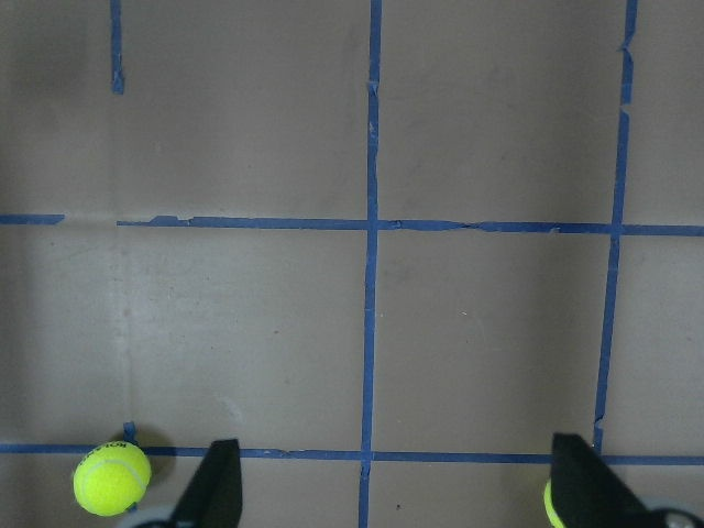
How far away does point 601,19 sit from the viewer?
18.53 inches

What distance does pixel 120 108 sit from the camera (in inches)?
18.99

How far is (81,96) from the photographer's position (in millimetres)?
481

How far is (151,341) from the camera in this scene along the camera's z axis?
0.512m

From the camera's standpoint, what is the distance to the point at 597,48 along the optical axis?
0.474 meters

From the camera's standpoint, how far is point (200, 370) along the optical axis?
516 millimetres

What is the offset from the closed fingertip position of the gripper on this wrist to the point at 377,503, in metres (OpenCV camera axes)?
(0.010, 0.196, 0.375)

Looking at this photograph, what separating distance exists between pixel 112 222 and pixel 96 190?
0.034 meters

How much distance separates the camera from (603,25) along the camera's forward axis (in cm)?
47.1

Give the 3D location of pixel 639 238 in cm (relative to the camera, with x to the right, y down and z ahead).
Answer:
(27.5, -2.2, 49.7)

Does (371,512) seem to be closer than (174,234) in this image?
No

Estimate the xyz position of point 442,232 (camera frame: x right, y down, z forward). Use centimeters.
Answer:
(8.2, -2.7, 49.7)

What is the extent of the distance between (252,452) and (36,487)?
0.234m

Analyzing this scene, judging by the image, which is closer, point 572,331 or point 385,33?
point 385,33

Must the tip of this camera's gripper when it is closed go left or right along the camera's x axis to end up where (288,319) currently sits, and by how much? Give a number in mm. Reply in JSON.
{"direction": "left", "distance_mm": 81}

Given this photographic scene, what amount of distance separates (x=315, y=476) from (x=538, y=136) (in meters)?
0.409

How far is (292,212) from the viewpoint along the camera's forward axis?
495mm

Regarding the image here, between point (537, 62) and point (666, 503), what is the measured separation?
1.552ft

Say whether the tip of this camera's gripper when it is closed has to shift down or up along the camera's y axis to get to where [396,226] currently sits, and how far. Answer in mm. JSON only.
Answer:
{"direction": "up", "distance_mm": 94}

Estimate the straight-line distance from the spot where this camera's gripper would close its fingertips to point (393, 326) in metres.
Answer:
0.350

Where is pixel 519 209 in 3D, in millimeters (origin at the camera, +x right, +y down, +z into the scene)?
(157, -50, 494)

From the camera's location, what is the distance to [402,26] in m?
0.472

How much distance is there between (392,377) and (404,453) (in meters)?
0.083

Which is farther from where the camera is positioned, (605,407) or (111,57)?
(605,407)

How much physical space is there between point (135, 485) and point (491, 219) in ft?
1.390
